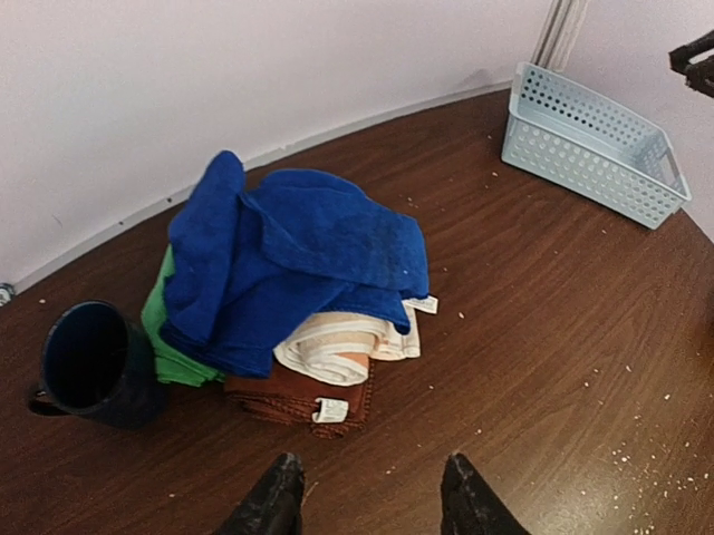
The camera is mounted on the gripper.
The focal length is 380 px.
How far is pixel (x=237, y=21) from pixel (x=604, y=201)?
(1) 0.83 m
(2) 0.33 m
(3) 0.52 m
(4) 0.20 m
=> 3
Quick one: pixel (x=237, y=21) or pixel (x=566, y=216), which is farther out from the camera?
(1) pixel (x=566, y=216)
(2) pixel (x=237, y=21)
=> 1
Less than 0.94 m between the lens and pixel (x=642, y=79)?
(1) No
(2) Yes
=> 2
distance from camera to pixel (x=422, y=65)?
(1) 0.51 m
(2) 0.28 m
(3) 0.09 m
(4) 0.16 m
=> 1
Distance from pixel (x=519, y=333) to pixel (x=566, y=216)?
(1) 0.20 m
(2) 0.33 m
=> 1
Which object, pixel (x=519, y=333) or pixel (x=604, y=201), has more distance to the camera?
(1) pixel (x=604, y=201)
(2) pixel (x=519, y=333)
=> 1
